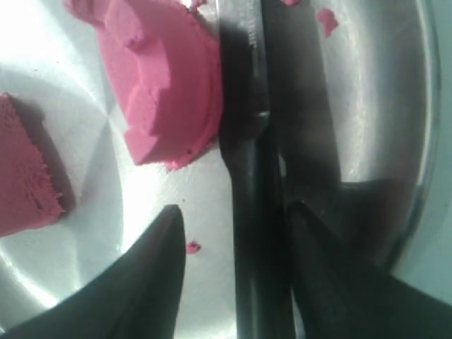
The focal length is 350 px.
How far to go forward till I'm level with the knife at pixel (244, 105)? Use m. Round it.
about 0.01 meters
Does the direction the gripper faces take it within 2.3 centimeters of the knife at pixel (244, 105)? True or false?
false
